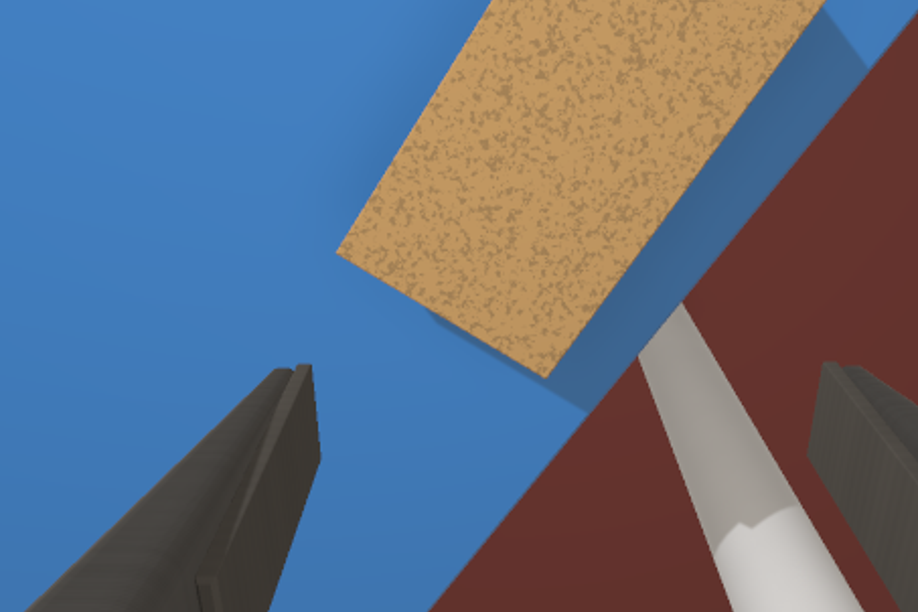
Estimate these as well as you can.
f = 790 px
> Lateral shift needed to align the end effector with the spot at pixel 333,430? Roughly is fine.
left: 10 cm
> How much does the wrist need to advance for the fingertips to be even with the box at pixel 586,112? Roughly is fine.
21 cm
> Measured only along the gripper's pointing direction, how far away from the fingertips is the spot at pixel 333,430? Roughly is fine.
25 cm
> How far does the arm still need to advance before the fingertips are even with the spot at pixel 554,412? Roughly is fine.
25 cm
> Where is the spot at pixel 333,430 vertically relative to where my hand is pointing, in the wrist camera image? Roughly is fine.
down: 17 cm
